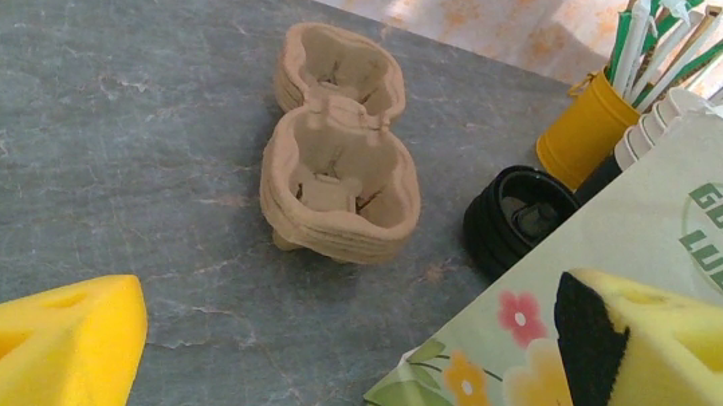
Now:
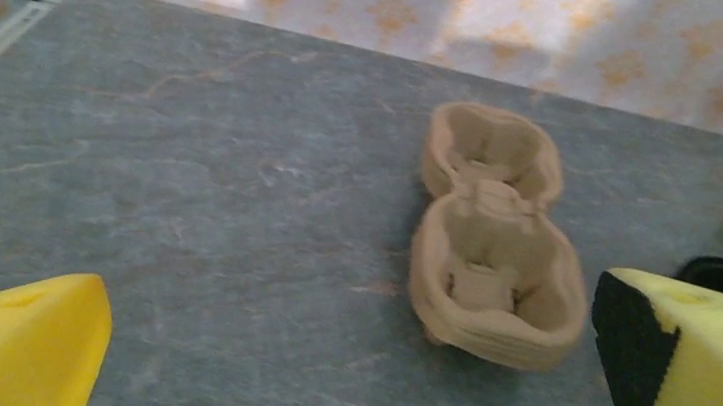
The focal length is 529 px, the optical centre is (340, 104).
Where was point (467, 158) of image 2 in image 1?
[318, 79]
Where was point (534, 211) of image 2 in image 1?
[379, 125]
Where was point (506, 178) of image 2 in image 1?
[354, 98]
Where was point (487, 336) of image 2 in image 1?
[332, 233]
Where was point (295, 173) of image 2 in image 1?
[141, 88]
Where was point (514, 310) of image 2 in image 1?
[357, 213]
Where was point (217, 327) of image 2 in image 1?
[51, 241]
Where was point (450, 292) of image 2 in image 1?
[298, 197]
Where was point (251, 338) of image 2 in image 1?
[90, 251]
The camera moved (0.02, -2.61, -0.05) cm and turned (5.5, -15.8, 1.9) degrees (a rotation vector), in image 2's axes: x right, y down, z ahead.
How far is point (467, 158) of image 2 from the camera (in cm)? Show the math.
Match in image 1: (318, 79)
Lens distortion: small
Without the rotation = (318, 79) rotated by (-5.5, 15.8, -1.9) degrees = (466, 128)
Parallax in y = 128 − 158 = -30 px
Pixels from centre = 128 − 104 = 24 px
Depth = (focal length × move down − pixels from centre × move ahead) ÷ parallax = (529 × (-2.61) − 24 × (-0.05)) ÷ (-30) = (-1380.69 − (-1.2)) ÷ (-30) = -1379.49 ÷ (-30) = 46.0 cm
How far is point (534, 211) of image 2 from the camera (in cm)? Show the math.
Match in image 1: (379, 125)
Lens distortion: small
Without the rotation = (379, 125) rotated by (-5.5, 15.8, -1.9) degrees = (535, 175)
Parallax in y = 175 − 211 = -36 px
Pixels from centre = 175 − 104 = 71 px
Depth = (focal length × move down − pixels from centre × move ahead) ÷ parallax = (529 × (-2.61) − 71 × (-0.05)) ÷ (-36) = (-1380.69 − (-3.55)) ÷ (-36) = -1377.14 ÷ (-36) = 38.3 cm
